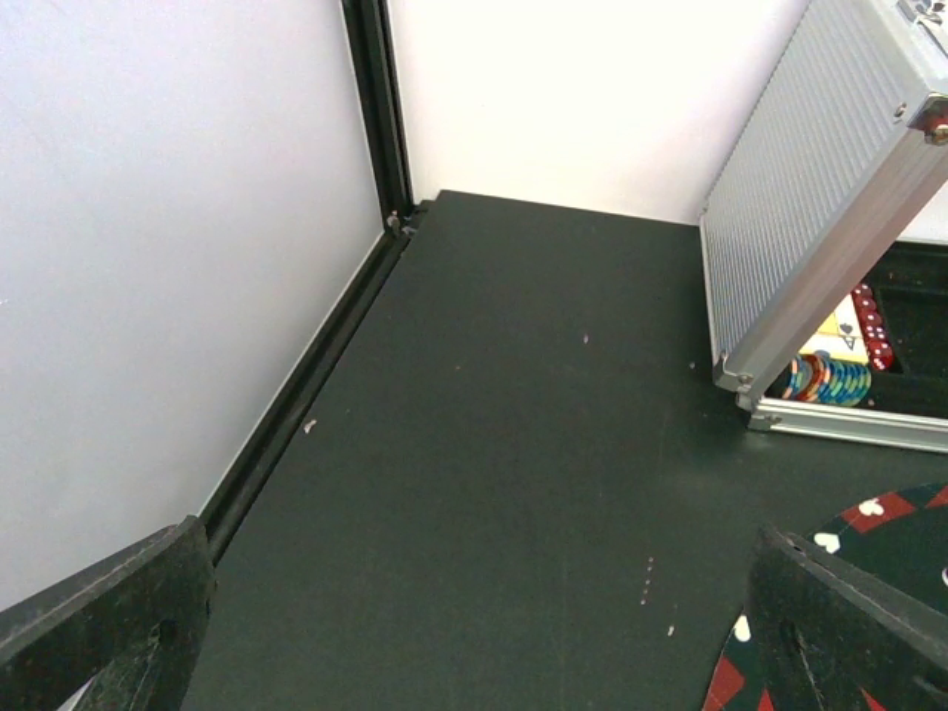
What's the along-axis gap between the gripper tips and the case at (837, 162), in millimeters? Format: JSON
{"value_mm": 244}
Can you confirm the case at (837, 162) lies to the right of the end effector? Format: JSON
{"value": true}
